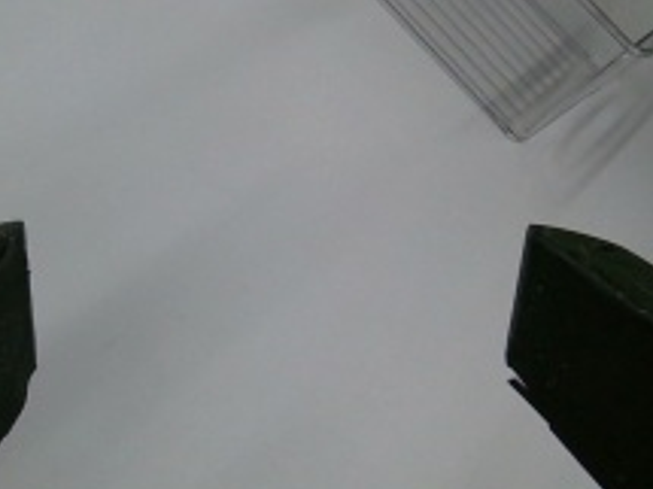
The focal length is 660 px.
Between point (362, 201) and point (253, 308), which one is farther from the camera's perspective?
point (362, 201)

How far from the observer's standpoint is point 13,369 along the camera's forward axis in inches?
3.42

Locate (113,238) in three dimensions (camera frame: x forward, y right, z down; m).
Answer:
(0.236, -0.079, -0.002)

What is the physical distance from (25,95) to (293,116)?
113mm

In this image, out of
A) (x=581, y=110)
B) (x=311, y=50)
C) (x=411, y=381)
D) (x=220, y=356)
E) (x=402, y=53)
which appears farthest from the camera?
(x=581, y=110)

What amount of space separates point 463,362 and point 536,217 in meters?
0.092

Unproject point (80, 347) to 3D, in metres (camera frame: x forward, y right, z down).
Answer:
(0.216, -0.084, 0.035)

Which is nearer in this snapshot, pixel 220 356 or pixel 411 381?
pixel 220 356

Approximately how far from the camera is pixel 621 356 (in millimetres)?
86

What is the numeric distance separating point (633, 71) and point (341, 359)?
272 millimetres

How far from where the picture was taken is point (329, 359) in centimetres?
25.5

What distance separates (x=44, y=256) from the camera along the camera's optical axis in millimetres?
222

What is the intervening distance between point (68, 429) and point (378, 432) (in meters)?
0.114

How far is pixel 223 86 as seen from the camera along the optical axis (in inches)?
11.24

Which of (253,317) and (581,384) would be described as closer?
(581,384)

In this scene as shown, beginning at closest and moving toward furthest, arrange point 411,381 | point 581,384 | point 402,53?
point 581,384 → point 411,381 → point 402,53

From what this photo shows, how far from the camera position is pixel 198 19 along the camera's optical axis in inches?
11.59

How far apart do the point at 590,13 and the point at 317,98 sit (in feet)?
0.378

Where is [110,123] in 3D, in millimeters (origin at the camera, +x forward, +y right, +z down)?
(255, -86, -48)

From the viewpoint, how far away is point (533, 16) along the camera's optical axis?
393 millimetres

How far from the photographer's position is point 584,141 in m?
0.371

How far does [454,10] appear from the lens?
367mm

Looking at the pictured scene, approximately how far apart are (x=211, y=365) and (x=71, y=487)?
6.3cm
